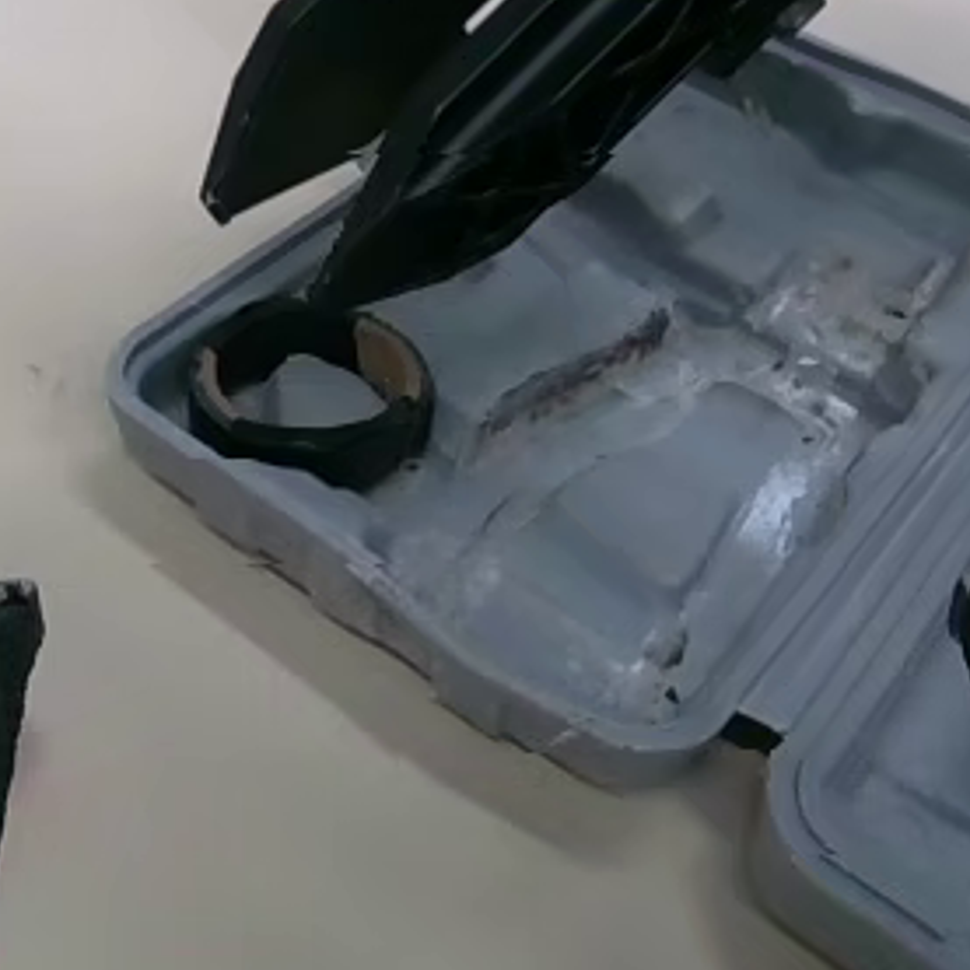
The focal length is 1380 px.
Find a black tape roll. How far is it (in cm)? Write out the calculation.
Pixel: (278, 330)
Endpoints: (197, 357), (430, 422)
Apparent span = √((430 − 197)² + (422 − 357)²) = 242 px
Real span ≈ 4.3 cm
Distance = focal length × real span / apparent span = 1380 × 4.3 / 242 = 24.5 cm
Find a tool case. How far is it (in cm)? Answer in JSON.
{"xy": [831, 358], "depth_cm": 27.5}
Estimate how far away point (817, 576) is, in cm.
22.1
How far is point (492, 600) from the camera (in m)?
0.23
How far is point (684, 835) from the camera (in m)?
0.21
